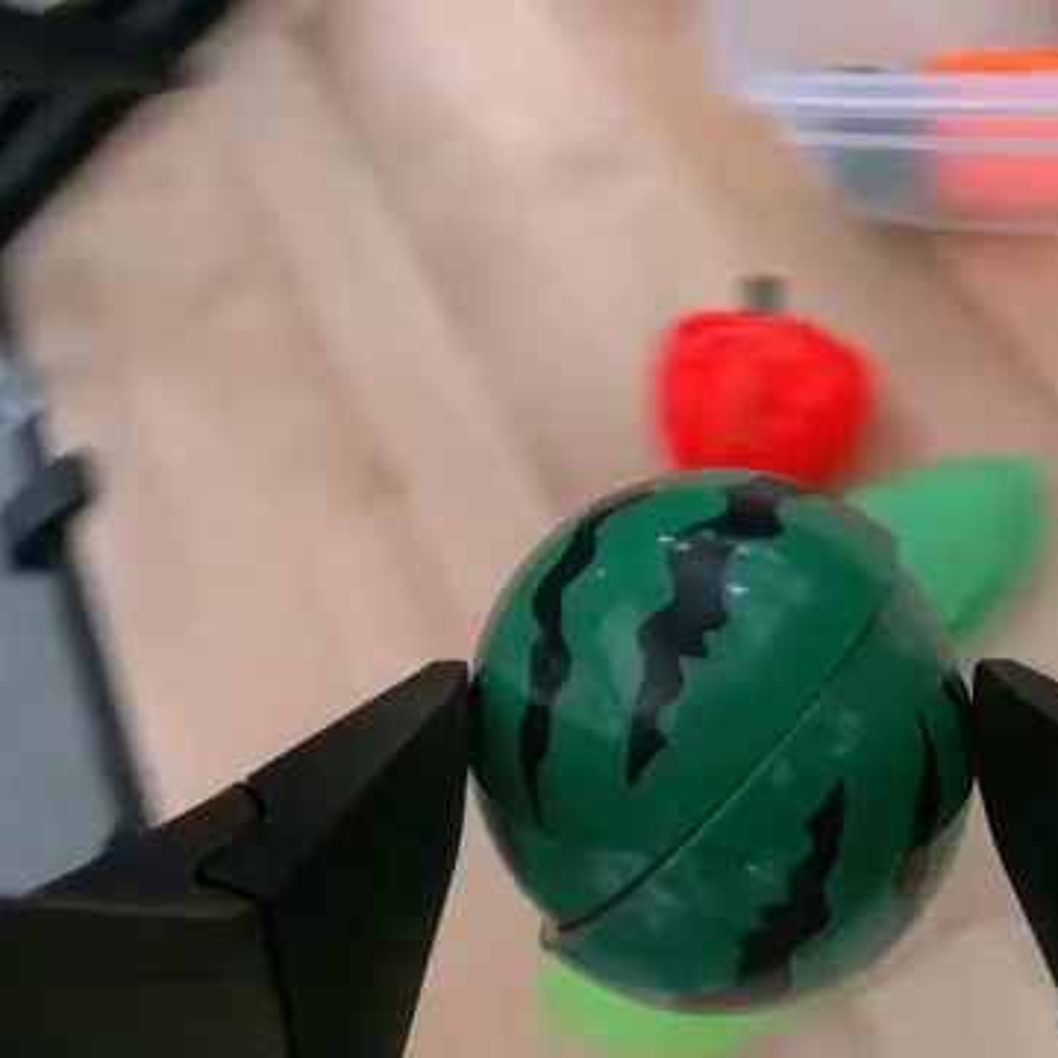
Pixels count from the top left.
> Tell me how wide the dark-green striped ball is. Use a full sentence.
The width across the dark-green striped ball works out to 52 mm.
